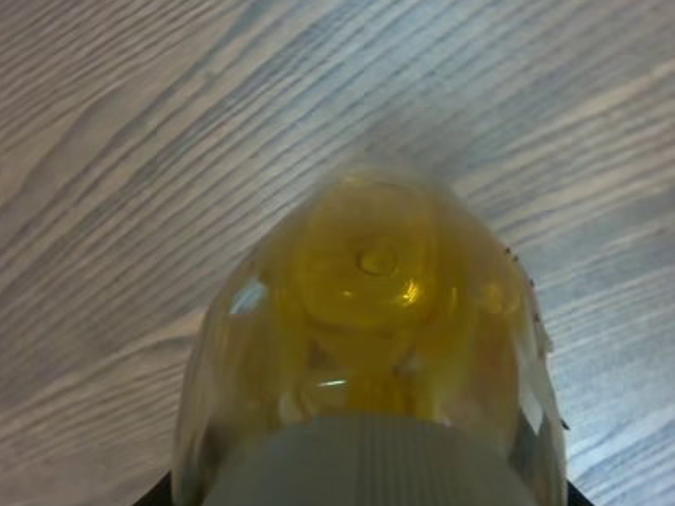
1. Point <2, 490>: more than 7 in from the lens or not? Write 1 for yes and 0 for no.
1
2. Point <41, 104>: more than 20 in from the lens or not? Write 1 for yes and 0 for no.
0
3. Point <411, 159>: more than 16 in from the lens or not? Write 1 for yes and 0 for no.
0
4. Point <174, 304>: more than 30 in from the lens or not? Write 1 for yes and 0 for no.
0
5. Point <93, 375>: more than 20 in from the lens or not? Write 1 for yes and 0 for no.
0
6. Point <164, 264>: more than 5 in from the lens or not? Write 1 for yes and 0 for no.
1
